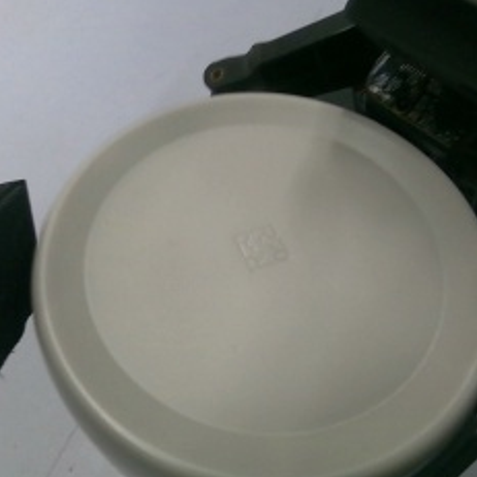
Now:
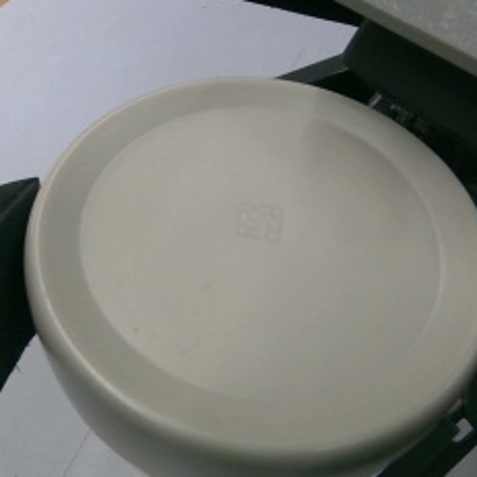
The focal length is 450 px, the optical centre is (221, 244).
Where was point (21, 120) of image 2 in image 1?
[23, 85]
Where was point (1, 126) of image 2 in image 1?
[2, 91]
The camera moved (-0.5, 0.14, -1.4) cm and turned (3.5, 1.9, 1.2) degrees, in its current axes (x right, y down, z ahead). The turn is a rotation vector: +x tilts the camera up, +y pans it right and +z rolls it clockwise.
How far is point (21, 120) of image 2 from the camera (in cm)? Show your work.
In image 1: (23, 85)
Lens distortion: small
Without the rotation = (23, 85) rotated by (-3.5, -1.9, -1.2) degrees = (6, 117)
Disparity in x = 6 - 21 = -15 px
Pixels from centre = 6 - 221 = -215 px
Depth = (focal length * move right - pixels from centre * move ahead) / disparity = (450 * (-0.5) - (-215) * (-1.4)) / (-15) = (-225 - 301) / (-15) = -526 / (-15) = 35.1 cm
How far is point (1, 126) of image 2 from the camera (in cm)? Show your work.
In image 1: (2, 91)
Lens distortion: small
Without the rotation = (2, 91) rotated by (-3.5, -1.9, -1.2) degrees = (-15, 124)
Disparity in x = -15 - 1 = -16 px
Pixels from centre = -15 - 221 = -236 px
Depth = (focal length * move right - pixels from centre * move ahead) / disparity = (450 * (-0.5) - (-236) * (-1.4)) / (-16) = (-225 - 330.4) / (-16) = -555.4 / (-16) = 34.7 cm
